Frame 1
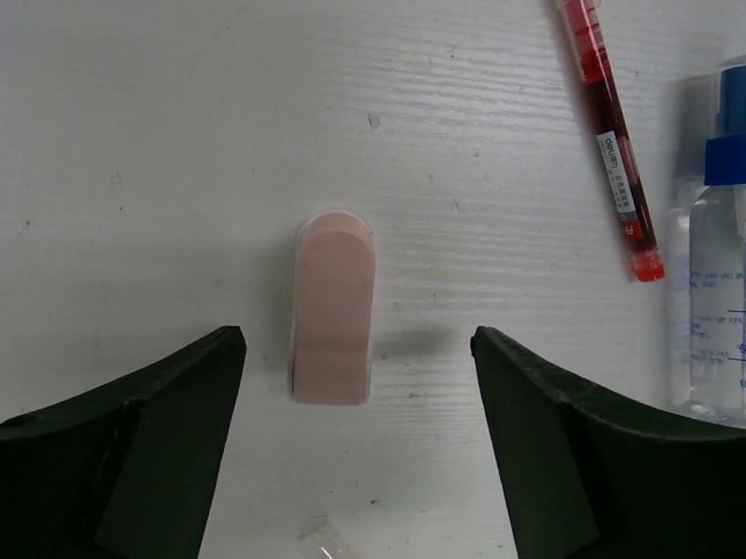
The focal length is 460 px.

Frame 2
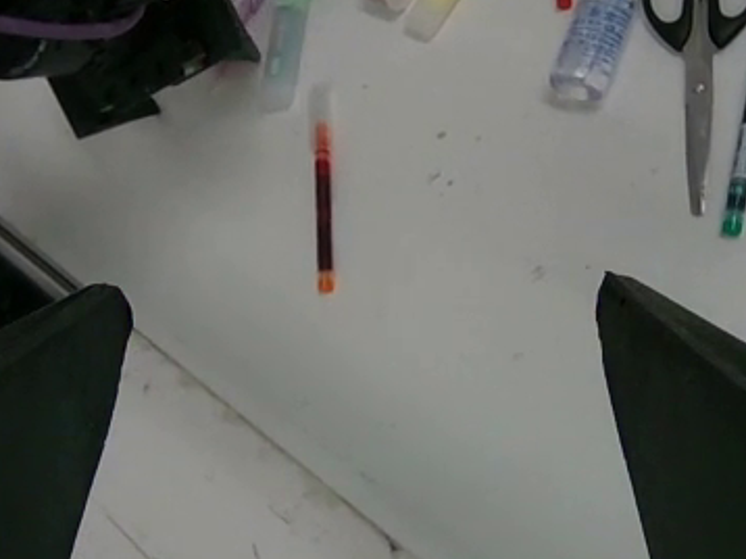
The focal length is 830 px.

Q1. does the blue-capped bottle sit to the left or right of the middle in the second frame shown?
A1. right

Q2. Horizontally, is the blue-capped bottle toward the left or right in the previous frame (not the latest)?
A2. right

